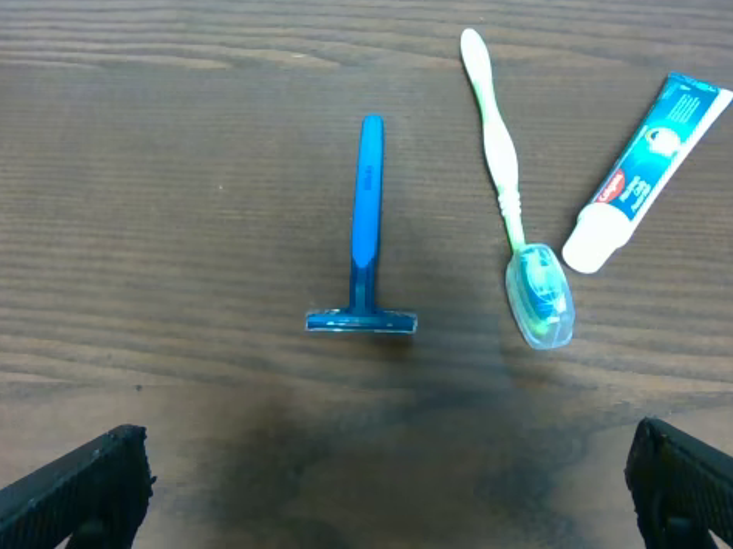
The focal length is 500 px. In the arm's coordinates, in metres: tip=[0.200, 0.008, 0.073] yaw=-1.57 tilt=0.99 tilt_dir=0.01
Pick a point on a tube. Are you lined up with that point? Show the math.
Tube: pixel (692, 102)
Where the gripper would land if lowered straight down: (375, 501)
Gap right in the image ≈ 0.151 m
Gap up in the image ≈ 0.174 m
Image right, in the arm's axes = (cos(yaw), sin(yaw)) = (cos(-1.57), sin(-1.57)) = (0.001, -1.000)
Image up, in the arm's axes = (-sin(yaw), cos(yaw)) = (1.000, 0.001)
Move = gap right × image right + gap up × image up = 0.151 × (0.001, -1.000) + 0.174 × (1.000, 0.001) = (0.174, -0.151) m
New position = tip + move = (0.200, 0.008) + (0.174, -0.151) = (0.374, -0.143) m
Distance to move = √(0.174² + (-0.151)²) = 0.230 m
Lined up (within 0.02 m)? 0.230 ≥ 0.02, so no
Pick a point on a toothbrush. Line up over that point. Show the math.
Toothbrush: pixel (540, 300)
Where the gripper would land if lowered straight down: (375, 501)
Gap right in the image ≈ 0.060 m
Gap up in the image ≈ 0.066 m
Image right, in the arm's axes = (cos(yaw), sin(yaw)) = (cos(-1.57), sin(-1.57)) = (0.001, -1.000)
Image up, in the arm's axes = (-sin(yaw), cos(yaw)) = (1.000, 0.001)
Move = gap right × image right + gap up × image up = 0.060 × (0.001, -1.000) + 0.066 × (1.000, 0.001) = (0.066, -0.060) m
New position = tip + move = (0.200, 0.008) + (0.066, -0.060) = (0.266, -0.052) m
Distance to move = √(0.066² + (-0.060)²) = 0.089 m
Lined up already (within 0.02 m)? 0.089 ≥ 0.02, so no
